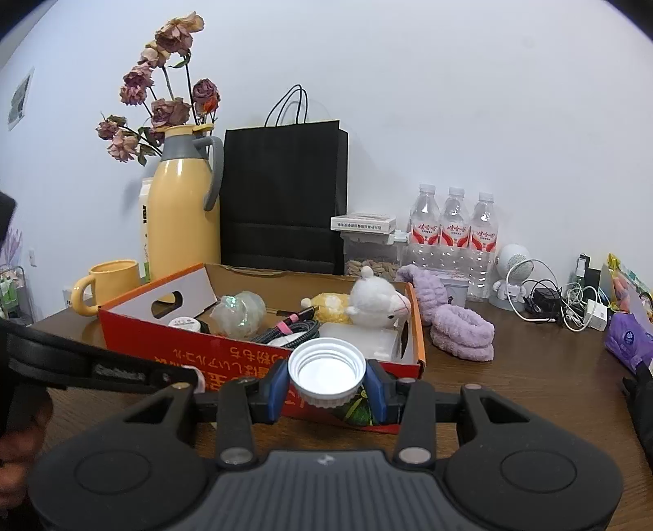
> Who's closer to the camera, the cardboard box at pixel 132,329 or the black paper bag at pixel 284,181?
That would be the cardboard box.
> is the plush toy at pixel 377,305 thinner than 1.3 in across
No
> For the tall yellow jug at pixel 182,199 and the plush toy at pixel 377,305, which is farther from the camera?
My answer is the tall yellow jug.
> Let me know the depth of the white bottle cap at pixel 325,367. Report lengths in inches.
About 5.6 in.
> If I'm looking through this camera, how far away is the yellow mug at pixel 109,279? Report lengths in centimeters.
Close to 39.6 cm.
